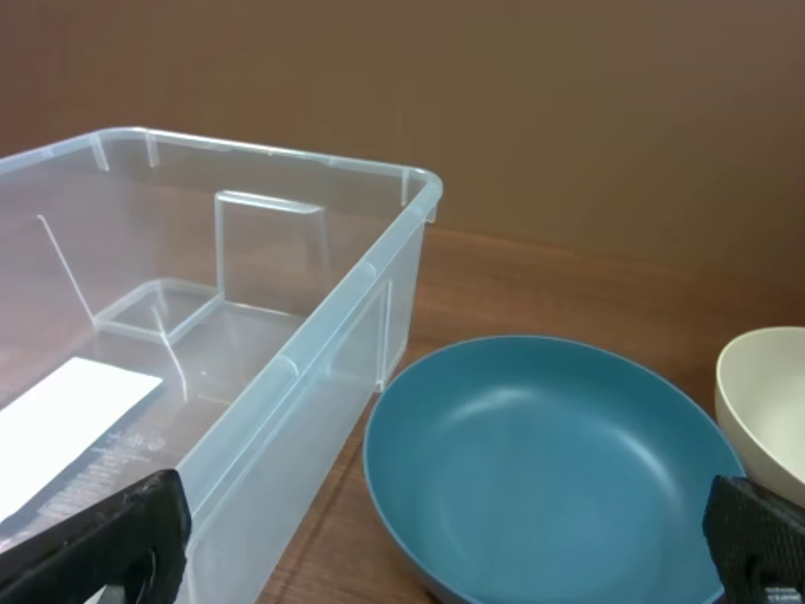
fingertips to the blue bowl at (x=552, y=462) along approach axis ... 0.194 metres
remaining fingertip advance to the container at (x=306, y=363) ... 0.097 metres
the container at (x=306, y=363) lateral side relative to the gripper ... left
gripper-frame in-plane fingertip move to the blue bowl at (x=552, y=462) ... right: 0.055 metres and down: 0.160 metres
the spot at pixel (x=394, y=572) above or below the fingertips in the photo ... below
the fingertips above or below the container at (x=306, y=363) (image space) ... below
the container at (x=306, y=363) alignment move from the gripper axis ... left: 0.057 metres and down: 0.031 metres
